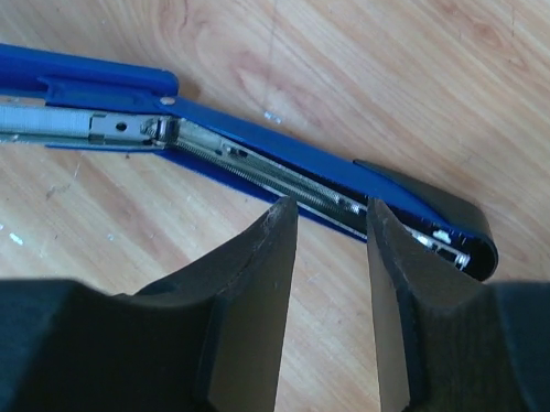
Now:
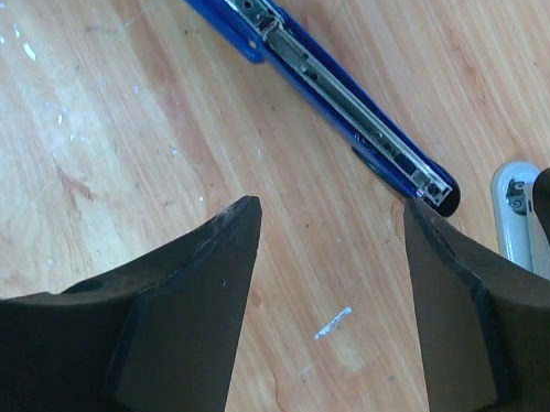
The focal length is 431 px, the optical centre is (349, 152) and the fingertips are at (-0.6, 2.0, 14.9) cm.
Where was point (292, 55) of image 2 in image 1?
[211, 140]
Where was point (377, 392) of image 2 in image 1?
out of view
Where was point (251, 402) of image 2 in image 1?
out of view
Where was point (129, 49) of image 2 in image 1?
[87, 198]
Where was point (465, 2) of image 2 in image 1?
out of view
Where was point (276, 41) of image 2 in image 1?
[189, 133]
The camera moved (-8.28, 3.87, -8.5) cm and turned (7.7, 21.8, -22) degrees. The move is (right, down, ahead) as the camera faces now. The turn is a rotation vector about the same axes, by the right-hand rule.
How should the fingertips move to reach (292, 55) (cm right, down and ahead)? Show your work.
Match in image 1: (211, 140)
Lens distortion: small
With the camera's turn undone = (211, 140) rotated by (-7.7, -21.8, 22) degrees = (6, 103)
Shift in x = 6 - 292 = -286 px
Pixels from centre = 6 - 349 = -343 px
Depth = (focal length · move right - pixels from centre · move ahead) / shift = (431 · (-8.28) - (-343) · (-8.5)) / (-286) = (-3568.68 - 2915.5) / (-286) = -6484.18 / (-286) = 22.7 cm
Right of the camera = (x - centre x) · depth / focal length = (292 - 349) · 22.7 / 431 = -3.0 cm
Down from the camera = (y - centre y) · depth / focal length = (55 - 152) · 22.7 / 431 = -5.1 cm
Offset = (right, down, depth) - fingertips = (-3.0, -5.1, 22.7) - (-0.6, 2.0, 14.9) = (-2.4, -7.1, 7.8) cm
Is that point where the fingertips would close? no
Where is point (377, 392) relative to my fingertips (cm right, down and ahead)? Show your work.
Match in image 1: out of view, so can't triangulate
Estimated depth ≈ 25.5 cm
Right of the camera ≈ 1.7 cm
Down from the camera ≈ 14.4 cm
Offset = (right, down, depth) - fingertips = (1.7, 14.4, 25.5) - (-0.6, 2.0, 14.9) = (2.3, 12.4, 10.6) cm
Is that point where the fingertips would close? no
